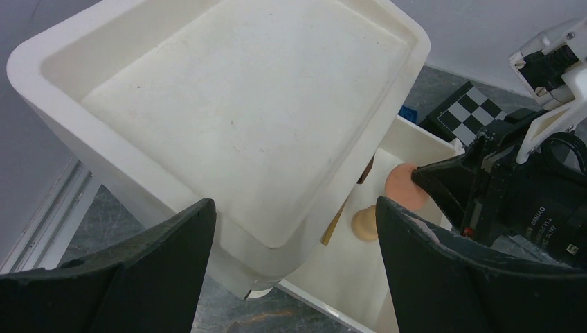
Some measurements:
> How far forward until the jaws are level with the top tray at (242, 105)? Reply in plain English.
Looks like 93 millimetres.
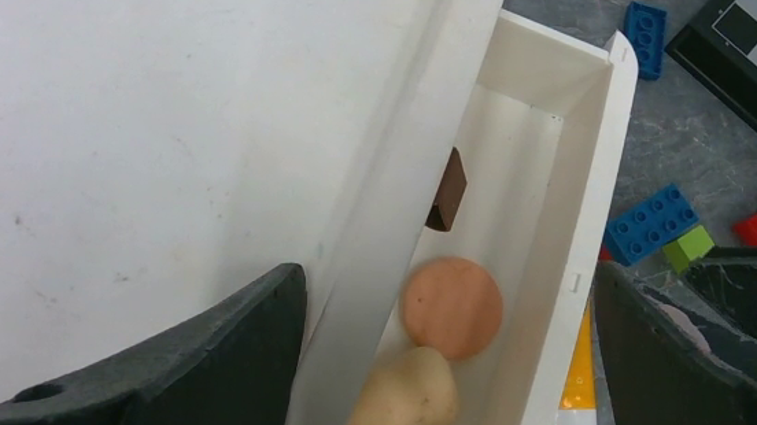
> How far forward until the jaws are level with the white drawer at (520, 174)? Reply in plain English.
Looks like 154 millimetres.
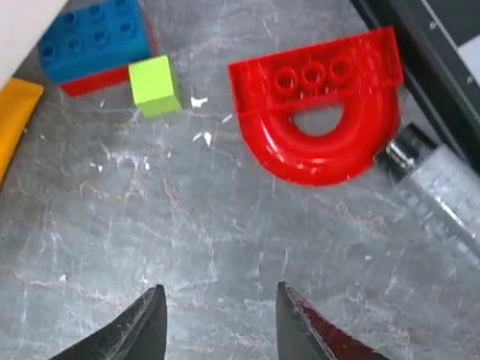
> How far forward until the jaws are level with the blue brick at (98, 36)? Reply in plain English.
Looks like 175 millimetres.
